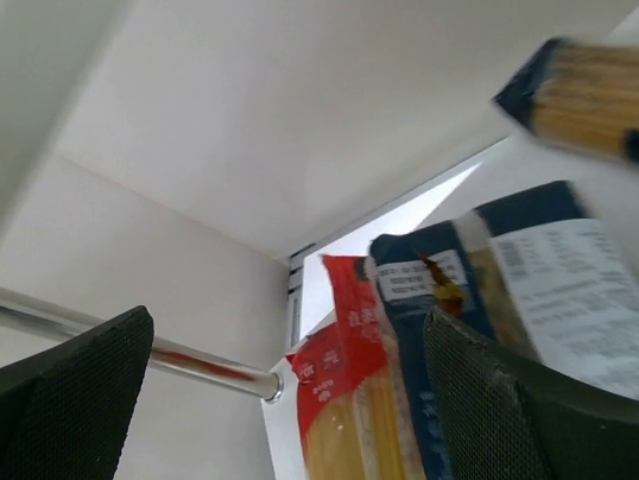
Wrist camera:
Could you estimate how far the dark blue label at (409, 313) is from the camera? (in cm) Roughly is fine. 23
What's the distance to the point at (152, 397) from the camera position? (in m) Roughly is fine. 0.46
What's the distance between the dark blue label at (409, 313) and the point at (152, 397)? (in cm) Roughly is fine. 34
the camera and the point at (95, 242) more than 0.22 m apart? Yes
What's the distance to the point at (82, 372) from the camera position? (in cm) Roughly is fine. 10
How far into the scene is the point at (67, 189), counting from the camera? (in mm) 487
